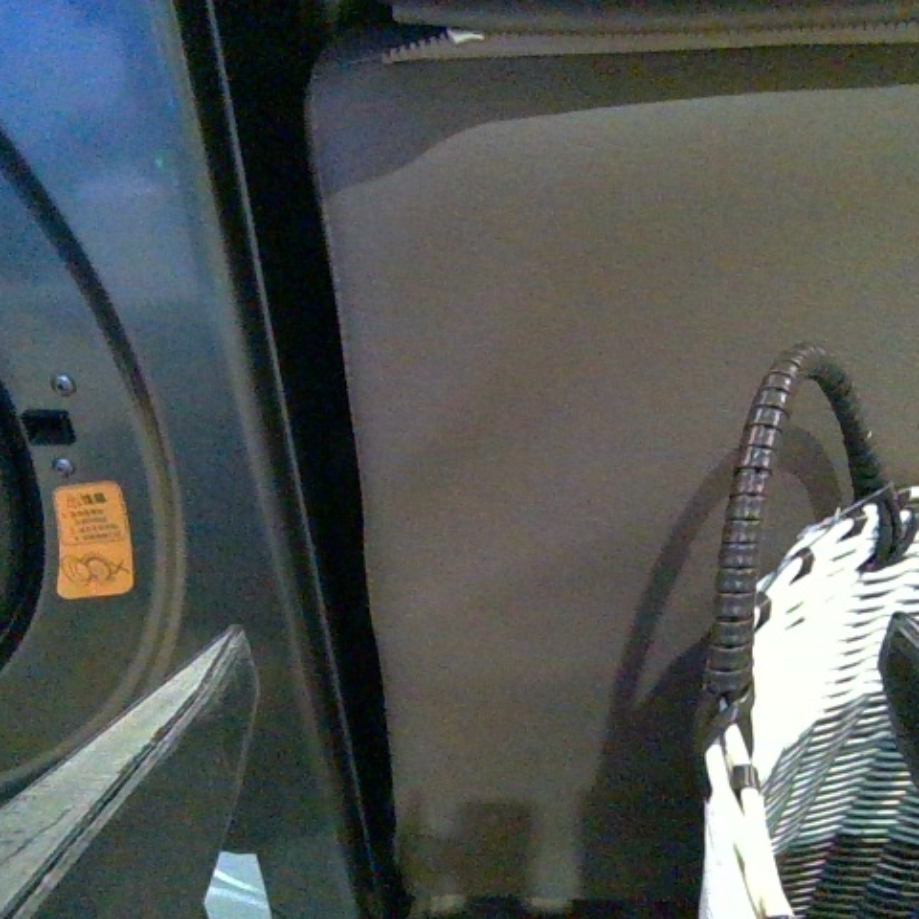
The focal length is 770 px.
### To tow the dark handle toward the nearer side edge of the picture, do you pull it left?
no

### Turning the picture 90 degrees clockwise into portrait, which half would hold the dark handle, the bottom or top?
bottom

